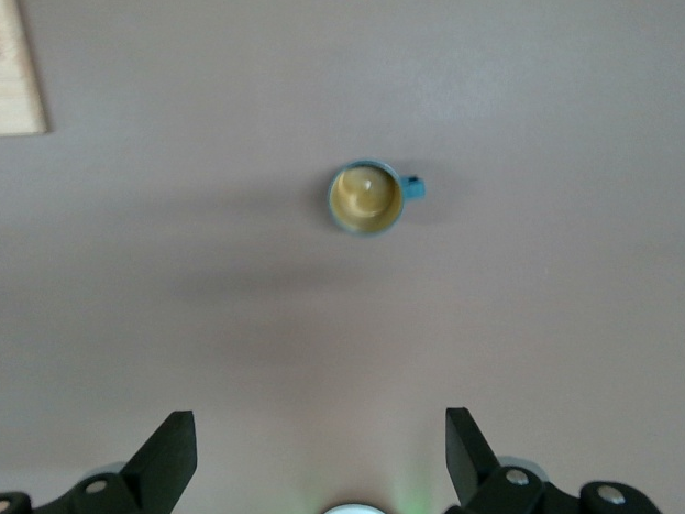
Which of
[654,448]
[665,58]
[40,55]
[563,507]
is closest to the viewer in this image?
[563,507]

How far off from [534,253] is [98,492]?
1.822 ft

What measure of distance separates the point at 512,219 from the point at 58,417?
75.7 centimetres

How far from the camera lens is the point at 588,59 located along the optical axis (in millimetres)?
490

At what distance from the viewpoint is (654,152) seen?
0.512 m

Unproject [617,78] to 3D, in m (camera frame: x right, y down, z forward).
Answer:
(0.323, -0.210, 0.493)

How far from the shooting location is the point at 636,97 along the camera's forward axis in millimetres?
497

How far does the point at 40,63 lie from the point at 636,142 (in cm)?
74.3

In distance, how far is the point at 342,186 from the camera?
1.791 ft

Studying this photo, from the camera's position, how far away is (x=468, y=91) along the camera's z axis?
0.509m

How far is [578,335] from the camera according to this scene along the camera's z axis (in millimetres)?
583

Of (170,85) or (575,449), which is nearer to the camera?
(170,85)

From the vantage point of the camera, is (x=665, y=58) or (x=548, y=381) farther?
(x=548, y=381)

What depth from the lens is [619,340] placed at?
1.904ft

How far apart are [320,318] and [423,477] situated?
12.34 inches

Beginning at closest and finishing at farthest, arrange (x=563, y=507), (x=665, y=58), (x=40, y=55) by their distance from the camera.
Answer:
(x=563, y=507)
(x=665, y=58)
(x=40, y=55)

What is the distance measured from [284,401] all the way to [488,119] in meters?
0.488

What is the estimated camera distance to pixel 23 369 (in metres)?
0.663

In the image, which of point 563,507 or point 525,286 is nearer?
point 563,507

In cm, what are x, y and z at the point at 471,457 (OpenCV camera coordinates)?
(3.5, 5.5, 11.5)

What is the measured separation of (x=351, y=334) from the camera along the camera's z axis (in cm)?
60.7

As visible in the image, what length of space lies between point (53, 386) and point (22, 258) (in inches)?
8.29

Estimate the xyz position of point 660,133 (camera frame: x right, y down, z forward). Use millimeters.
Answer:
(384, -149, 505)
